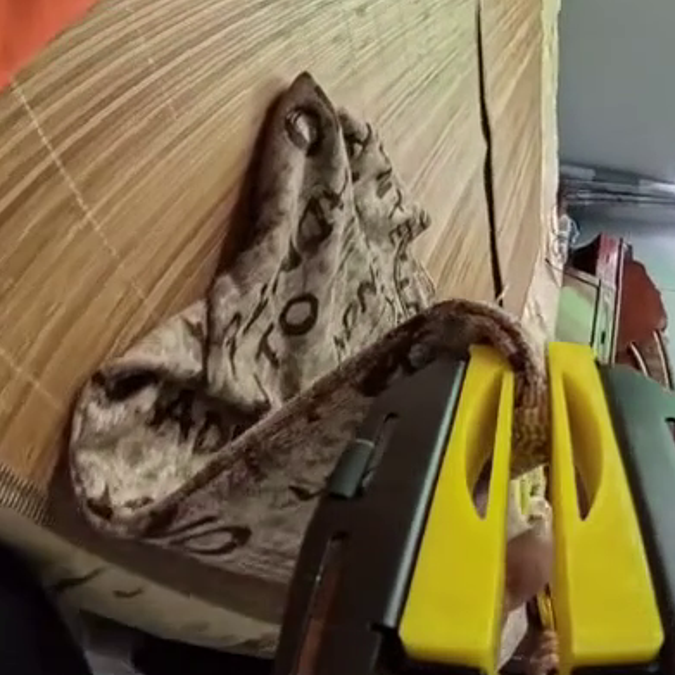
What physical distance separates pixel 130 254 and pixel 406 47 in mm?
468

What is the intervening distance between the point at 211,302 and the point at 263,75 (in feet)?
0.623

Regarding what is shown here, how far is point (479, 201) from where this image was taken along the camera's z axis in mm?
1003

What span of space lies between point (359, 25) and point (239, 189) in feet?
0.818

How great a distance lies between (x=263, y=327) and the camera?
1.175 ft

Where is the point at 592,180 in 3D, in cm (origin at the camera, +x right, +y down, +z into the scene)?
(157.4, -105.1, 274.1)

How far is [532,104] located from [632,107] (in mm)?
1598

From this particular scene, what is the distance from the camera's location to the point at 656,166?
8.368 feet

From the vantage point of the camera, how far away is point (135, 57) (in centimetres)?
26.1

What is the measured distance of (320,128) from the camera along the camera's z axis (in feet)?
1.281

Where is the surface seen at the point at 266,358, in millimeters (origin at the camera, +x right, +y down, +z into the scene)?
(-51, 14, 357)

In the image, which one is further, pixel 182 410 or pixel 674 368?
pixel 674 368

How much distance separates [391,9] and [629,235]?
3004mm

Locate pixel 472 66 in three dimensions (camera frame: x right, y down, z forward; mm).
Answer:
(213, -503, 803)

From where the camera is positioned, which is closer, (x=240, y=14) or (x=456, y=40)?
(x=240, y=14)

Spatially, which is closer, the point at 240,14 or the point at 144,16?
the point at 144,16

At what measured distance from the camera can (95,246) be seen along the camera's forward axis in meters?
0.268

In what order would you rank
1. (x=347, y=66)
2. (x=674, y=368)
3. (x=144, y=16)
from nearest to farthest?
(x=144, y=16)
(x=347, y=66)
(x=674, y=368)

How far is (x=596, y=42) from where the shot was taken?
219.9 centimetres

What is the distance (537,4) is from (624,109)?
1.625 m

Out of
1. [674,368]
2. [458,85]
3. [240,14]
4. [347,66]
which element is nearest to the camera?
[240,14]

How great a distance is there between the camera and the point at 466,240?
958mm

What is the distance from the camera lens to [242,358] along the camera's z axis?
1.097 feet
